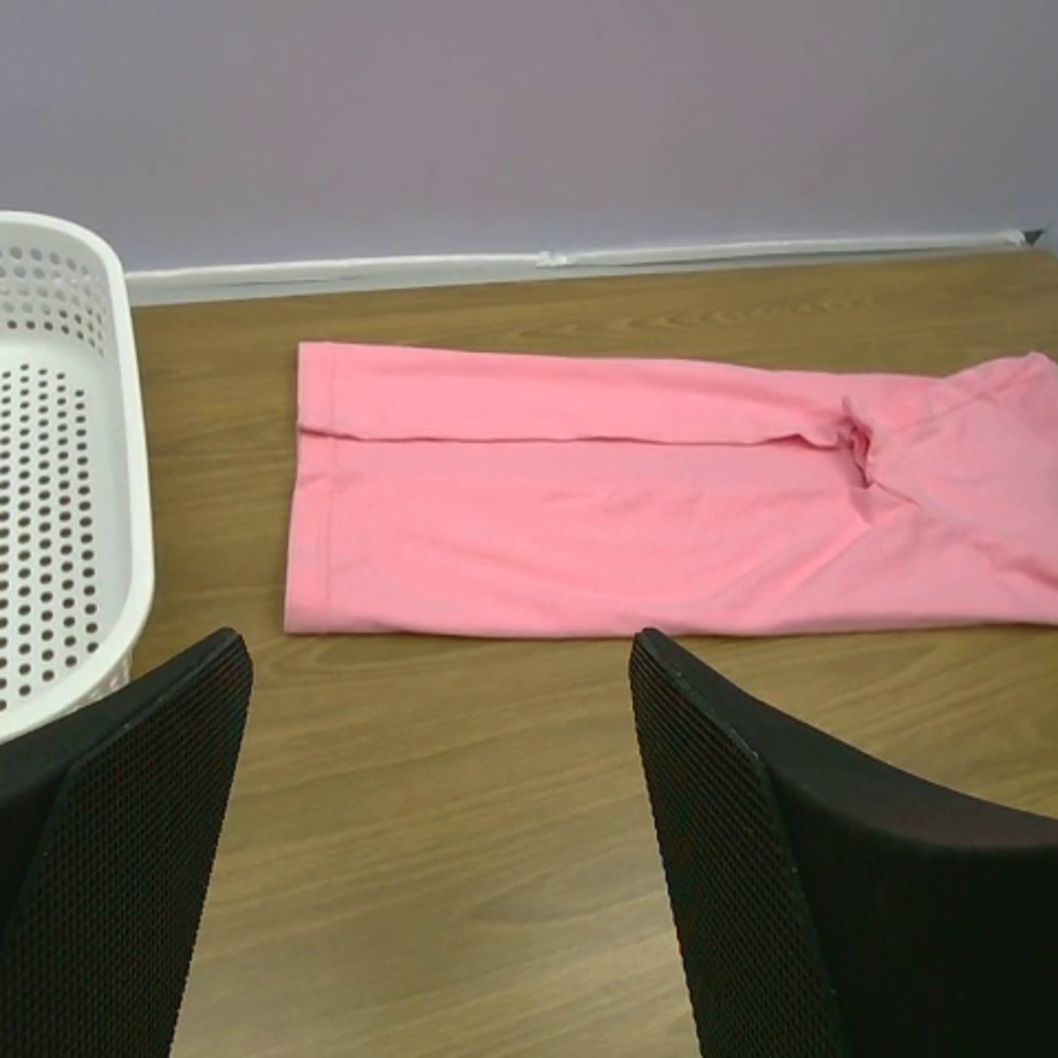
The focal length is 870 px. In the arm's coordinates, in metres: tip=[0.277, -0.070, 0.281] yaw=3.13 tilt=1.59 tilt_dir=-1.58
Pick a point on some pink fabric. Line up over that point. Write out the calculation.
Pink fabric: pixel (481, 494)
Where the gripper would land: (372, 999)
Error right in the image ≈ 0.048 m
Error up in the image ≈ 0.286 m
Image right, in the arm's axes = (cos(yaw), sin(yaw)) = (cos(3.13), sin(3.13)) = (-1.000, 0.012)
Image up, in the arm's axes = (-sin(yaw), cos(yaw)) = (-0.012, -1.000)
Move = error right × image right + error up × image up = 0.048 × (-1.000, 0.012) + 0.286 × (-0.012, -1.000) = (-0.051, -0.285) m
New position = tip + move = (0.277, -0.070) + (-0.051, -0.285) = (0.226, -0.355) m
Length of the move = √((-0.051)² + (-0.285)²) = 0.290 m
Already lined up (within 0.02 m)? 0.290 ≥ 0.02, so no
